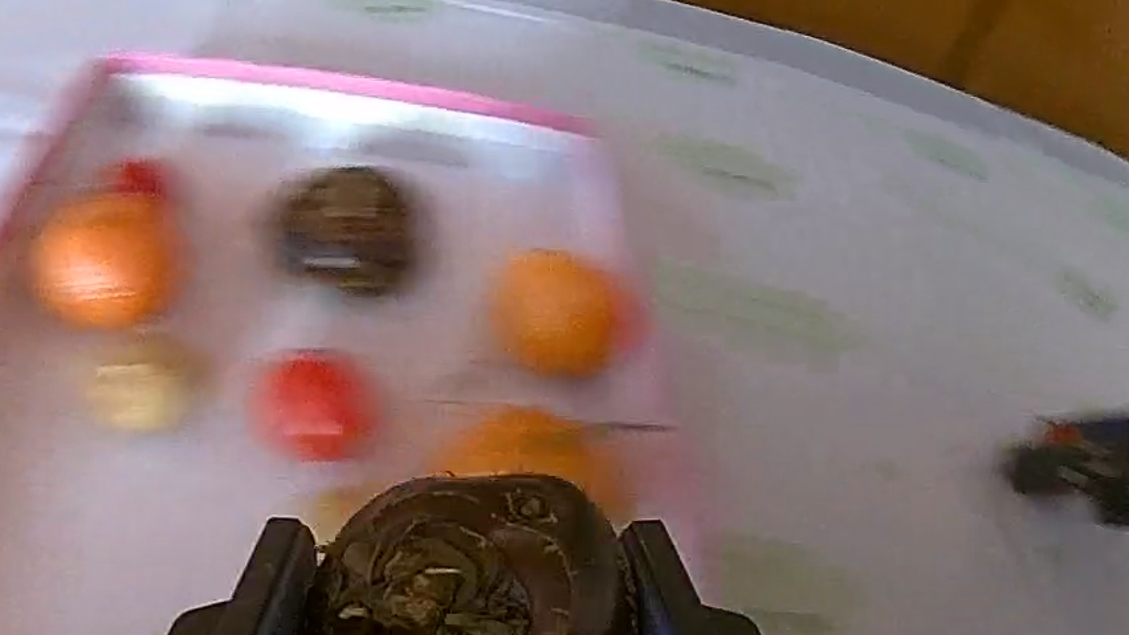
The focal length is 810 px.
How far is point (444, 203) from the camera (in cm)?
29.1
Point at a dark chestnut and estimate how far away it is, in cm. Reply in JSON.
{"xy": [471, 605], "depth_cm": 9.9}
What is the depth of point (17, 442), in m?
0.19
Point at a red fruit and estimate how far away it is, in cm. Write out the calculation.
Pixel: (309, 395)
Edge pixels: (252, 405), (374, 405)
Size in pixels = 374 - 252 = 122 px
Real size ≈ 3.0 cm
Depth = focal length * real size / size in pixels = 810 * 3.0 / 122 = 19.9 cm
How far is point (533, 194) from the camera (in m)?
0.30
